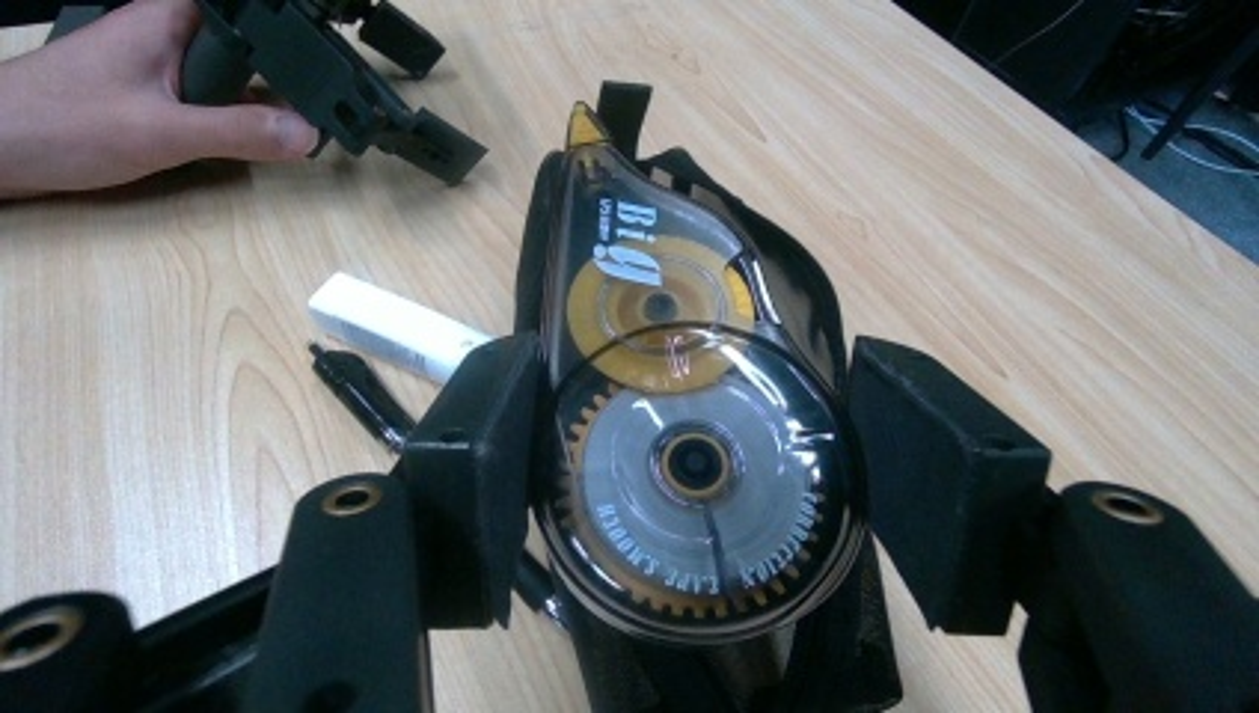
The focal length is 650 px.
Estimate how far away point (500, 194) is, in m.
0.314
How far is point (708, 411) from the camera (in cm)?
8.8
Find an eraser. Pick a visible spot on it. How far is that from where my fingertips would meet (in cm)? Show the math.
Where the fingertips would meet: pixel (679, 393), depth ≈ 11.2 cm
Eraser: pixel (372, 319), depth ≈ 23.7 cm
Ahead = object depth − fingertip depth = 23.7 − 11.2 = 12.5 cm
Right of the fingertips ≈ -10.3 cm
Down from the fingertips ≈ -2.0 cm
Distance = √(ahead² + right² + down²) = √(12.5² + (-10.3)² + (-2.0)²) = 16.3 cm
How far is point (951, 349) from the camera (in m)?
0.285
